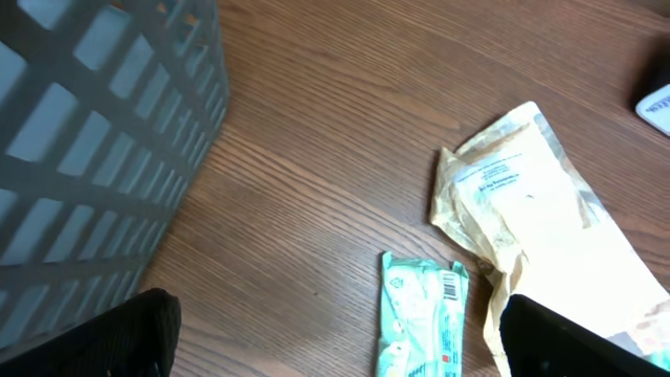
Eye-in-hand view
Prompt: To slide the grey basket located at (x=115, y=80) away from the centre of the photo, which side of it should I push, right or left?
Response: Right

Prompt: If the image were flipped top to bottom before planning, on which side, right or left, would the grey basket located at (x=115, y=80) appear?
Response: Left

